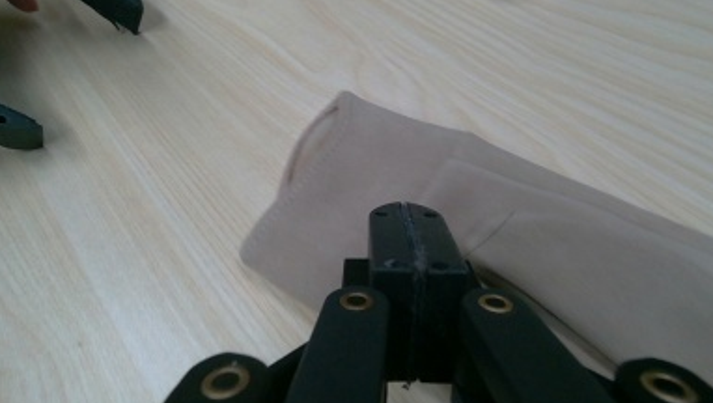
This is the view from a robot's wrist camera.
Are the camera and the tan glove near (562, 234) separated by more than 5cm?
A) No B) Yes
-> B) Yes
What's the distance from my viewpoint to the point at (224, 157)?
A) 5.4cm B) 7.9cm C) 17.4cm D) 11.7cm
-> C) 17.4cm
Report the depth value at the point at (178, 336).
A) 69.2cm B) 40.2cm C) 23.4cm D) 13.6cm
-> D) 13.6cm
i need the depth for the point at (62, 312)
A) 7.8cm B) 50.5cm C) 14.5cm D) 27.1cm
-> C) 14.5cm
